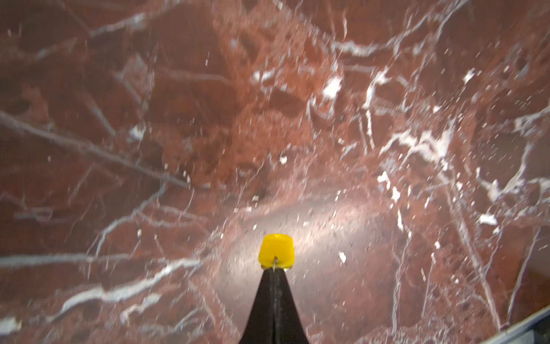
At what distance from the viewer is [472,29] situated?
7.97 inches

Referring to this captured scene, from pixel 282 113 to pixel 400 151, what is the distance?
13.0 cm

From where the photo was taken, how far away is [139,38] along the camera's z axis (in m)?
0.152

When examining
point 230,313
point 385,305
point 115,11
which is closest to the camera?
point 115,11

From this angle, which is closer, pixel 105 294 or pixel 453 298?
pixel 105 294

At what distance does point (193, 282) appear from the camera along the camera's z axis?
0.581ft

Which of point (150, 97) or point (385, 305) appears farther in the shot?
point (385, 305)

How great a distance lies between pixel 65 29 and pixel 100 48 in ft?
0.082

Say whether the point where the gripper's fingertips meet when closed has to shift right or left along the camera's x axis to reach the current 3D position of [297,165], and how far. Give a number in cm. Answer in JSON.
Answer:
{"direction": "right", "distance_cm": 2.3}

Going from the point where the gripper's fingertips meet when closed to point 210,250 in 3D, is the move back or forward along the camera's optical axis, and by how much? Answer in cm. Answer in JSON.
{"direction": "forward", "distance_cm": 8.3}

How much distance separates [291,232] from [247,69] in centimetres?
14.6

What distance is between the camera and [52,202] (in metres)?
0.152

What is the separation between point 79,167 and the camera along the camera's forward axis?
15.3cm

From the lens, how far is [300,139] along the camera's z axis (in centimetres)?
18.2

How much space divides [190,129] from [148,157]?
4.0 cm

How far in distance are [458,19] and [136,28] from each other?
304mm

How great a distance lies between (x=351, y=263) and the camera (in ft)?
0.670

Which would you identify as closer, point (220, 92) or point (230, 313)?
point (220, 92)

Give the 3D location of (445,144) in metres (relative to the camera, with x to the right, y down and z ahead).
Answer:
(0.187, -0.027, 0.210)

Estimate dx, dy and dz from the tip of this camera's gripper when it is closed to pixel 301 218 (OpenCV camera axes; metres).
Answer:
(0.028, -0.007, 0.096)

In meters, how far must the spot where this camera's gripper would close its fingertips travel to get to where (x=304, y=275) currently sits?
0.117

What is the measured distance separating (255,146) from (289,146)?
0.032 m

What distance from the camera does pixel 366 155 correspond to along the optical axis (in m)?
0.195

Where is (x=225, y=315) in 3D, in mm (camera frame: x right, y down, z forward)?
(-46, 130, 186)

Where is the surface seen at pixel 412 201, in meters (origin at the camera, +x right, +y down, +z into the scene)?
(0.151, 0.030, 0.210)

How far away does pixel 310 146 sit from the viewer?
184 millimetres

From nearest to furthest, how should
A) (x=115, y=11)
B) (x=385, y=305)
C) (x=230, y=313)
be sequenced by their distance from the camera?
1. (x=115, y=11)
2. (x=230, y=313)
3. (x=385, y=305)
